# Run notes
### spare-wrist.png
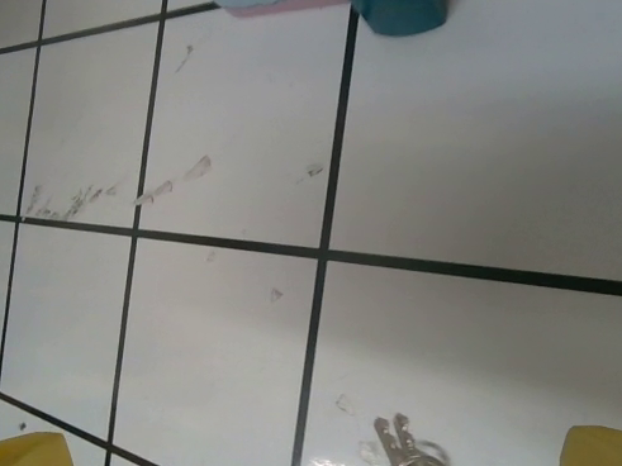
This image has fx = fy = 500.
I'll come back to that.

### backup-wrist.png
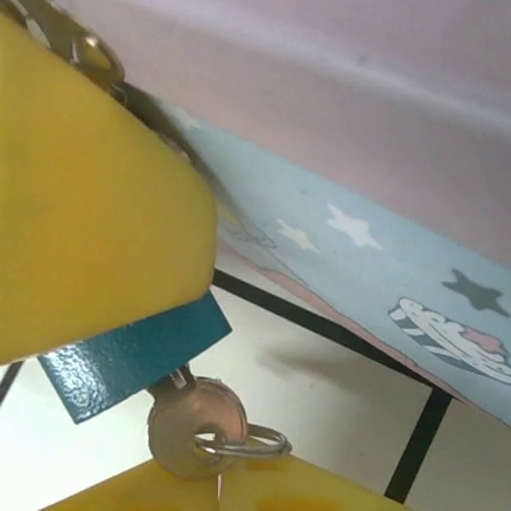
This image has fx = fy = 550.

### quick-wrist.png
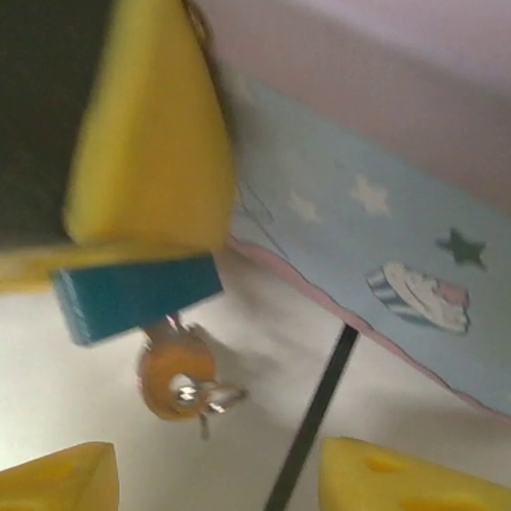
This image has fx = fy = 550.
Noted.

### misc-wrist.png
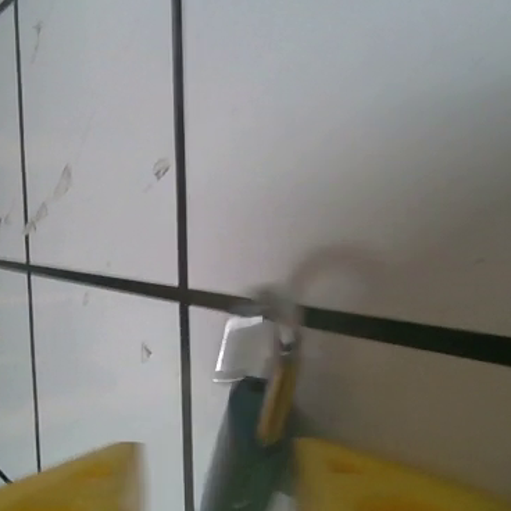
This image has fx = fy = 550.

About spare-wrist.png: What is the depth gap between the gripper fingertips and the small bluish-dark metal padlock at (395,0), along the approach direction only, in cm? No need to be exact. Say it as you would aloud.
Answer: ten centimetres
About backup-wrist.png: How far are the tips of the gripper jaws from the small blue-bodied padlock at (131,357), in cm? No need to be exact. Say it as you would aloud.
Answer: three centimetres
